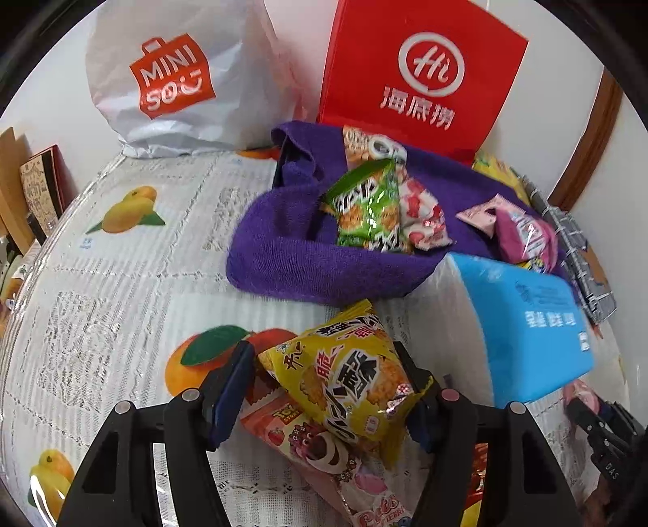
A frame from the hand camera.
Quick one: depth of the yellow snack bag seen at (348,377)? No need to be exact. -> I'd estimate 85 millimetres.
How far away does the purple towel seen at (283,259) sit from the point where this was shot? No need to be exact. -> Around 128 millimetres.
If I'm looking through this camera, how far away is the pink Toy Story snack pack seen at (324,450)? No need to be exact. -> I'd say 83 millimetres.
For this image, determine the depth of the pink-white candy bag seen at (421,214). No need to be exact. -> About 173 millimetres from the camera.
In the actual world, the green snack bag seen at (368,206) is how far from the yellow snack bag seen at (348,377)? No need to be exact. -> It's about 103 millimetres.
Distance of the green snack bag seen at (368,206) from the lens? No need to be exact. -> It's roughly 147 millimetres from the lens.
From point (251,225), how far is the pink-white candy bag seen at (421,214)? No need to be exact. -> That's roughly 123 millimetres.
